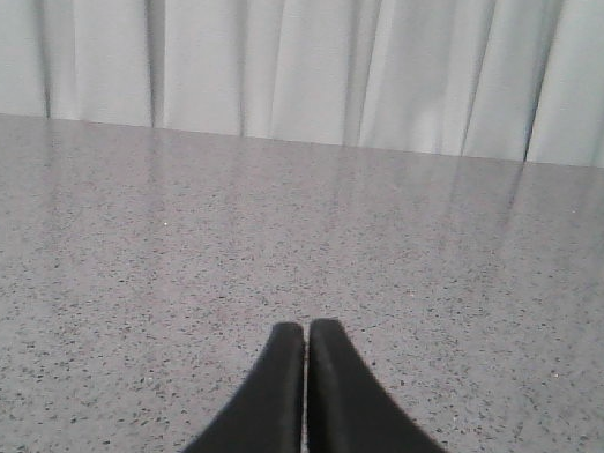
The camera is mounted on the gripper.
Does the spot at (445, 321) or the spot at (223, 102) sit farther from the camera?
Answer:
The spot at (223, 102)
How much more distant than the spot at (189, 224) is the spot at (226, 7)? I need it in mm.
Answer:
Approximately 226 mm
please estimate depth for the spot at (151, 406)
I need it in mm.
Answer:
Approximately 269 mm
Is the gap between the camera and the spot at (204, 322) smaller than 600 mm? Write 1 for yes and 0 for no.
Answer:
1
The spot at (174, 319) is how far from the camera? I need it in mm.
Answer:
Approximately 336 mm
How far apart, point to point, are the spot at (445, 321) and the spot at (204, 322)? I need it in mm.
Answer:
Approximately 151 mm
